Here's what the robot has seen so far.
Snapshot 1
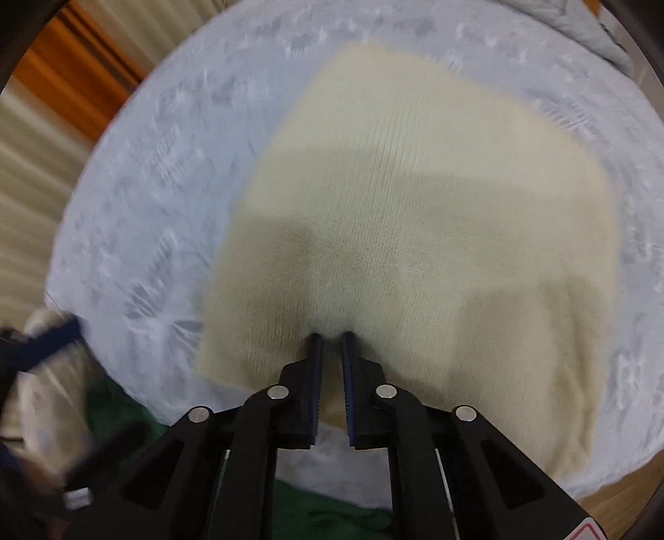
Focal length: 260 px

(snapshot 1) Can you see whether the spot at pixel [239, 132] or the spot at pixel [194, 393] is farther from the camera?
The spot at pixel [239, 132]
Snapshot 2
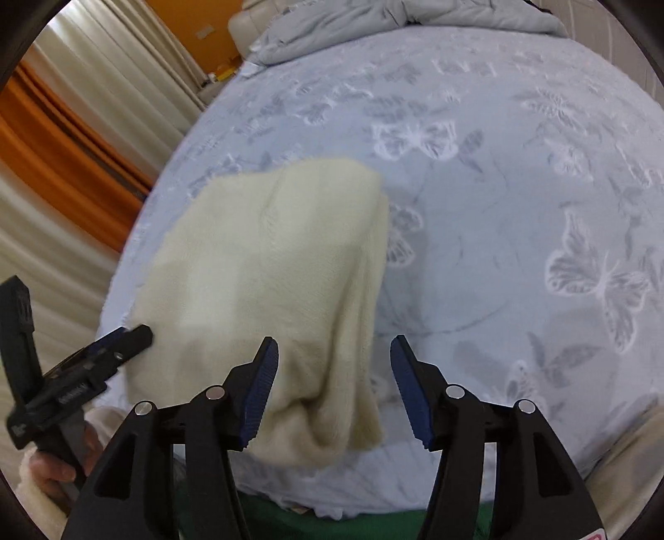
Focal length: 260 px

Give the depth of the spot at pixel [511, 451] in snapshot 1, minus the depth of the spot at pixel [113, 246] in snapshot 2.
-87.7 centimetres
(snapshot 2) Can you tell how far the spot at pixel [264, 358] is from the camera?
About 9.7 centimetres
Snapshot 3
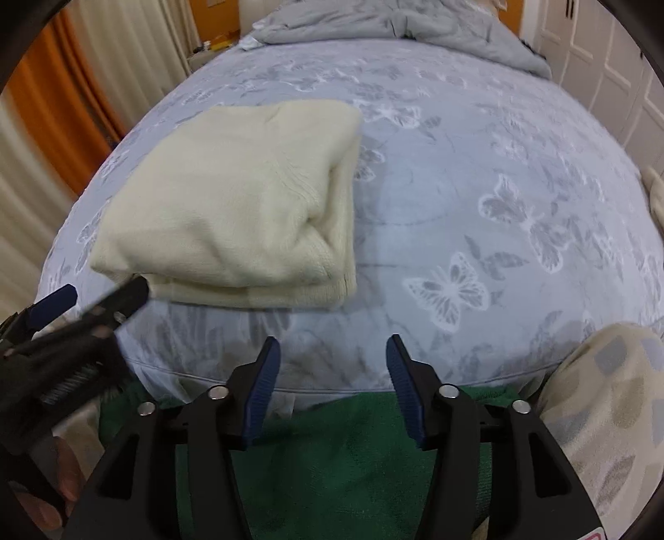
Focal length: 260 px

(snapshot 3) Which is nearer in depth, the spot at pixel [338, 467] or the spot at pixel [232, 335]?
The spot at pixel [338, 467]
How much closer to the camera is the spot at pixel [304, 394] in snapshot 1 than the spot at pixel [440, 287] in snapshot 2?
11.0 centimetres
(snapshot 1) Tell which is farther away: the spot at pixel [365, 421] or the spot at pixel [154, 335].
The spot at pixel [154, 335]
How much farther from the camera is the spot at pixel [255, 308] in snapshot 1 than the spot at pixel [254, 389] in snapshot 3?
6.1 centimetres
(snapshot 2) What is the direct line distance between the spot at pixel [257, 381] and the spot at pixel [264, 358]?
About 1.3 centimetres
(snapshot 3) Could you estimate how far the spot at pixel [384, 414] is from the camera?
About 16.2 centimetres
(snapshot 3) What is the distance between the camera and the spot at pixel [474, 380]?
About 17.0 centimetres
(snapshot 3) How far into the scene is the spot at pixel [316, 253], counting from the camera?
About 14.5 centimetres
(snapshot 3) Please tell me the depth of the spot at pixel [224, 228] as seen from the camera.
About 15.0 centimetres
